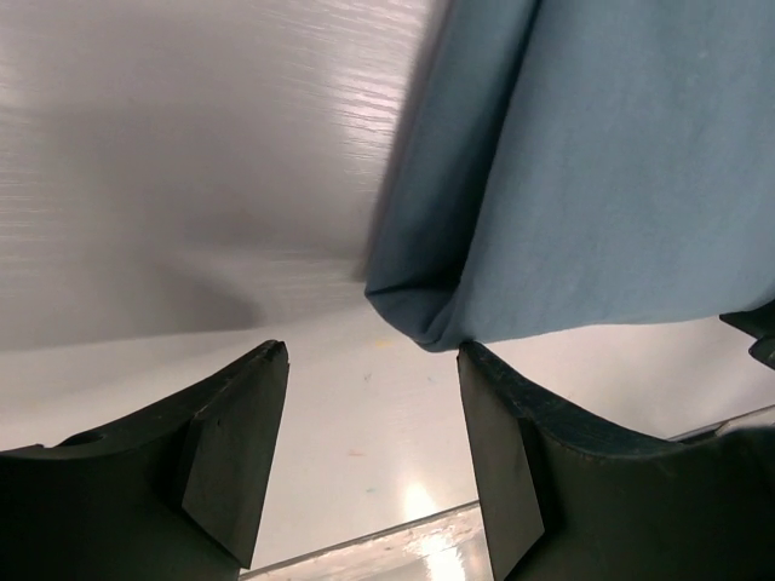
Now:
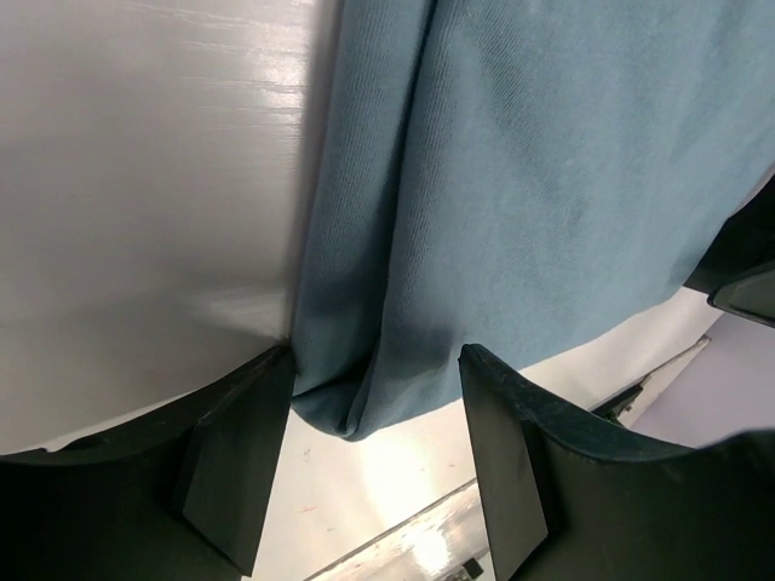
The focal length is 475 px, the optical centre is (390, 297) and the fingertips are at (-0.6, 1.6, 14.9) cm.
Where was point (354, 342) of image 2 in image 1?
[442, 246]
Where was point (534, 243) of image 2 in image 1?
[652, 160]
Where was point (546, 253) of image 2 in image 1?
[662, 175]
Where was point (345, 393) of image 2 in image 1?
[430, 301]
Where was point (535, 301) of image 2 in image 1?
[643, 237]
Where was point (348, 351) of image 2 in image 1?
[435, 252]
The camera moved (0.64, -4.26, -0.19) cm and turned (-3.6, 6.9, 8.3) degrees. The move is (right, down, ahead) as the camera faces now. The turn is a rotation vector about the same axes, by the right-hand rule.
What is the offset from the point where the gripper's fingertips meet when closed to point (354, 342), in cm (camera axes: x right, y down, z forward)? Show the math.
Same point in image 1: (442, 246)
Lens distortion: small
Corrected for the turn = (442, 246) rotated by (3.6, -6.9, -8.3) degrees = (375, 213)
Disparity in y = 213 − 342 = -129 px
Pixels from centre = 213 − 297 = -84 px
Depth = (focal length × move down − pixels from centre × move ahead) ÷ disparity = (475 × (-4.26) − (-84) × (-0.19)) ÷ (-129) = (-2023.5 − 15.96) ÷ (-129) = -2039.46 ÷ (-129) = 15.8 cm
Right of the camera = (x − centre x) × depth ÷ focal length = (354 − 390) × 15.8 ÷ 475 = -1.2 cm
Down from the camera = (y − centre y) × depth ÷ focal length = (342 − 297) × 15.8 ÷ 475 = 1.5 cm
Offset = (right, down, depth) − fingertips = (-1.2, 1.5, 15.8) − (-0.6, 1.6, 14.9) = (-0.6, -0.1, 0.9) cm
Is that point where the fingertips would close? maybe
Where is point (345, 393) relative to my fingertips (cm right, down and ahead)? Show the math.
Same point in image 1: (430, 301)
Lens distortion: small
Corrected for the turn = (430, 301) rotated by (3.6, -6.9, -8.3) degrees = (371, 270)
Disparity in y = 270 − 393 = -123 px
Pixels from centre = 270 − 297 = -27 px
Depth = (focal length × move down − pixels from centre × move ahead) ÷ disparity = (475 × (-4.26) − (-27) × (-0.19)) ÷ (-123) = (-2023.5 − 5.13) ÷ (-123) = -2028.63 ÷ (-123) = 16.5 cm
Right of the camera = (x − centre x) × depth ÷ focal length = (345 − 390) × 16.5 ÷ 475 = -1.6 cm
Down from the camera = (y − centre y) × depth ÷ focal length = (393 − 297) × 16.5 ÷ 475 = 3.3 cm
Offset = (right, down, depth) − fingertips = (-1.6, 3.3, 16.5) − (-0.6, 1.6, 14.9) = (-1.0, 1.7, 1.6) cm
Is that point where the fingertips would close? no
